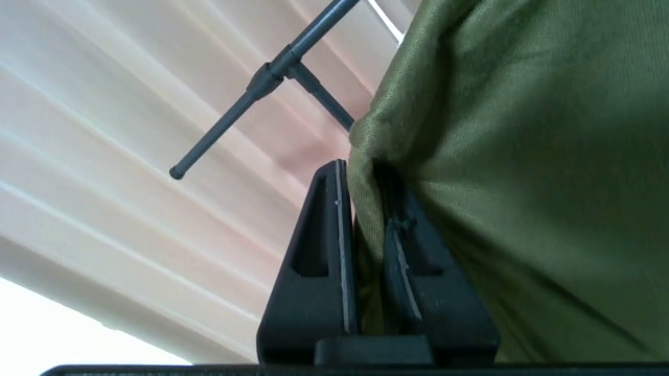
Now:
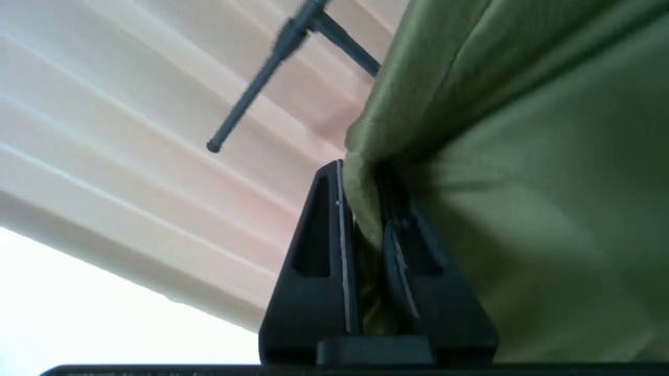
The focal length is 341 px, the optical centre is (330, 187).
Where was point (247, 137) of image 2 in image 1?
[215, 166]
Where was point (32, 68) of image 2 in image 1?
out of view
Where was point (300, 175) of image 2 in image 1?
[264, 206]
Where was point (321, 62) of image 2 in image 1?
[292, 100]
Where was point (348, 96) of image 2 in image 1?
[314, 133]
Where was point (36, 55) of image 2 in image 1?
out of view
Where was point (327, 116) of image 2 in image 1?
[295, 151]
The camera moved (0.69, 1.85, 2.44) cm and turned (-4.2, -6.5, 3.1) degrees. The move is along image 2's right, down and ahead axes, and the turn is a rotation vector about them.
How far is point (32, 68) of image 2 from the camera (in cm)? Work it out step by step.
Same point in image 1: out of view, so can't triangulate
Depth ≈ 67.7 cm
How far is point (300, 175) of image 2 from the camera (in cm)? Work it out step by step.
Same point in image 1: (264, 206)
Lens distortion: small
Corrected for the turn = (264, 206) rotated by (4.2, 6.5, -3.1) degrees = (304, 183)
Parallax in y = 183 − 175 = 8 px, too small to triangulate
Depth ≈ 84.2 cm
